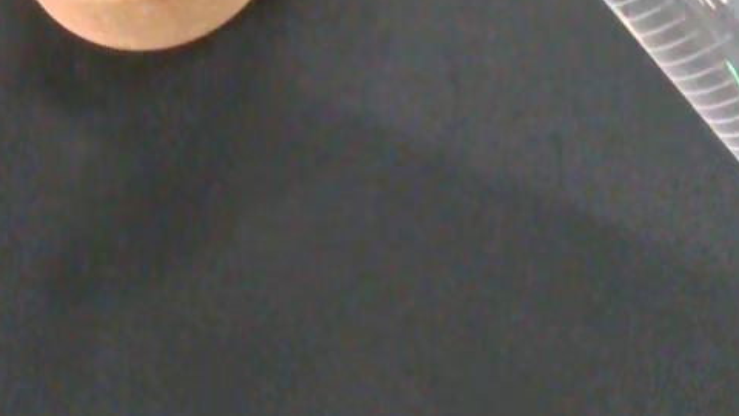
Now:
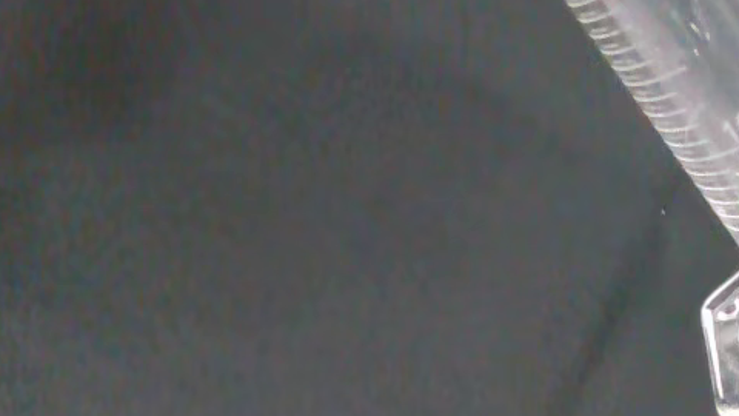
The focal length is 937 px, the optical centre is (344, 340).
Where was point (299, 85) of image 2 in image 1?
[368, 221]
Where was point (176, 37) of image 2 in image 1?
[238, 180]
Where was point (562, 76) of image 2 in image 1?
[682, 198]
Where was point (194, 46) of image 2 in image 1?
[256, 188]
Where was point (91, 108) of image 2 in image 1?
[147, 254]
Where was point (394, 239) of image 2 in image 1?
[483, 389]
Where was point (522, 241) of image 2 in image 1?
[649, 391]
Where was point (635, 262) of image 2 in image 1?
out of view
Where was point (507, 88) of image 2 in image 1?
[613, 214]
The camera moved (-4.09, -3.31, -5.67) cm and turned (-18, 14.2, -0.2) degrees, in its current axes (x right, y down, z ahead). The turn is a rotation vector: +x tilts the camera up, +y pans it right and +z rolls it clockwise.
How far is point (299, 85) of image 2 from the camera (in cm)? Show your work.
Same point in image 1: (368, 221)
Lens distortion: small
Corrected for the turn = (368, 221) rotated by (18, -14.2, 0.2) degrees = (122, -111)
Shift in y = -111 - 85 = -196 px
Pixels from centre = -111 - 340 = -451 px
Depth = (focal length * move down - pixels from centre * move ahead) / shift = (937 * (-3.31) - (-451) * (-5.67)) / (-196) = (-3101.47 - 2557.17) / (-196) = -5658.64 / (-196) = 28.9 cm
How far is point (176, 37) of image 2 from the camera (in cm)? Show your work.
Same point in image 1: (238, 180)
Lens distortion: small
Corrected for the turn = (238, 180) rotated by (18, -14.2, 0.2) degrees = (-38, -177)
Shift in x = -38 - 176 = -214 px
Pixels from centre = -38 - 344 = -382 px
Depth = (focal length * move right - pixels from centre * move ahead) / shift = (937 * (-4.09) - (-382) * (-5.67)) / (-214) = (-3832.33 - 2165.94) / (-214) = -5998.27 / (-214) = 28.0 cm
